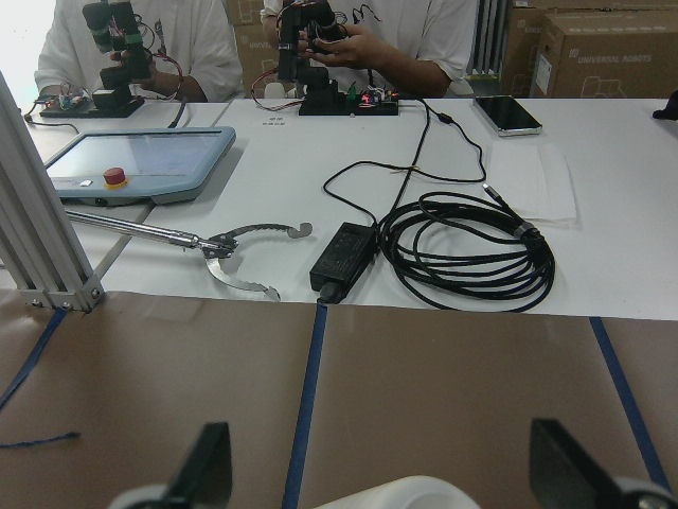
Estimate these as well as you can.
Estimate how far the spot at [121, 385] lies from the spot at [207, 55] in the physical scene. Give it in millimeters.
The distance separating the spot at [207, 55] and the spot at [121, 385] is roughly 1150mm.
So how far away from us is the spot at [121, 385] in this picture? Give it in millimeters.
The camera sees the spot at [121, 385] at a depth of 393mm.
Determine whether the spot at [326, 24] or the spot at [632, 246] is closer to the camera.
Measured from the camera, the closer of the spot at [326, 24] and the spot at [632, 246] is the spot at [632, 246].
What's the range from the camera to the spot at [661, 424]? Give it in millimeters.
The estimated depth of the spot at [661, 424] from the camera is 347mm.
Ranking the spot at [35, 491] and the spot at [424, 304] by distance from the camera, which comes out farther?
Measured from the camera, the farther of the spot at [35, 491] and the spot at [424, 304] is the spot at [424, 304].
